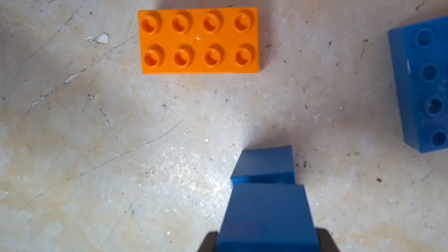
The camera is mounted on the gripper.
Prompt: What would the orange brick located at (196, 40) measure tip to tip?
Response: 0.065 m.

